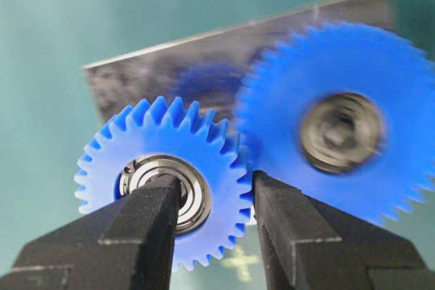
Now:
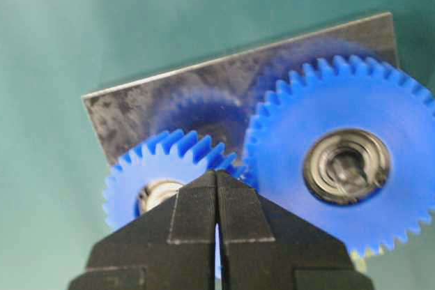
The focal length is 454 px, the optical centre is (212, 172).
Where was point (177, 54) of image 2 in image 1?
[179, 28]
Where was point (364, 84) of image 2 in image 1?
[359, 46]
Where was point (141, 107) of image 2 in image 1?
[141, 79]
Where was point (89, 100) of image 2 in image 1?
[89, 71]
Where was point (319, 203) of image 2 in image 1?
[315, 172]
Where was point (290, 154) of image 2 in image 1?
[284, 119]
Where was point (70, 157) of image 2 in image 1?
[72, 133]
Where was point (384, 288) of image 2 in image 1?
hidden
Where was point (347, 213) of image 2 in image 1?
[342, 183]
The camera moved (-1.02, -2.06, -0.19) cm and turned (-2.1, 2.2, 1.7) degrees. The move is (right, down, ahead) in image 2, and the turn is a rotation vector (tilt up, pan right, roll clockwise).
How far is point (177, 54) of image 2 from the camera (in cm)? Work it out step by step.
In image 1: (179, 28)
Lens distortion: small
With the camera's turn undone = (179, 28) rotated by (2.1, -2.2, -1.7) degrees = (156, 10)
Disparity in y = 10 - 54 = -44 px
Pixels from centre = 10 - 172 = -162 px
Depth = (focal length × move down - pixels from centre × move ahead) / disparity = (454 × (-2.06) - (-162) × (-0.19)) / (-44) = (-935.24 - 30.78) / (-44) = -966.02 / (-44) = 22.0 cm
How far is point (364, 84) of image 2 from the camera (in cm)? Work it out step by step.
In image 1: (359, 46)
Lens distortion: small
With the camera's turn undone = (359, 46) rotated by (2.1, -2.2, -1.7) degrees = (337, 25)
Disparity in y = 25 - 84 = -59 px
Pixels from centre = 25 - 172 = -147 px
Depth = (focal length × move down - pixels from centre × move ahead) / disparity = (454 × (-2.06) - (-147) × (-0.19)) / (-59) = (-935.24 - 27.93) / (-59) = -963.17 / (-59) = 16.3 cm
